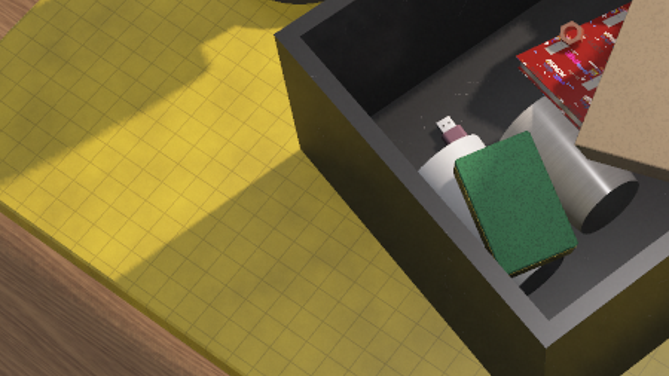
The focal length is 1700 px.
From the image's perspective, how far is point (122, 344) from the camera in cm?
212.9

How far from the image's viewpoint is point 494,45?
1.367 m

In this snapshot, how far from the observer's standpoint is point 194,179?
1340 millimetres

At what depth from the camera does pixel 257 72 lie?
137.9 centimetres

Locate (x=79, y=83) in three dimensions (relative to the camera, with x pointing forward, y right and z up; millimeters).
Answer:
(1390, -207, 85)

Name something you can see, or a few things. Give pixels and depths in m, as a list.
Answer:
- sponge (515, 204): 1.188 m

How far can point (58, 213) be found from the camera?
1337mm

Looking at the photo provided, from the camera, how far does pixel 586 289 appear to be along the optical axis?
126.3cm

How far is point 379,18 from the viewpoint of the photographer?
1.241m

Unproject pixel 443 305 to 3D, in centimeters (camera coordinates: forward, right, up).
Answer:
(123.9, 8.0, -8.5)

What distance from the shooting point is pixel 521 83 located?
1348 millimetres
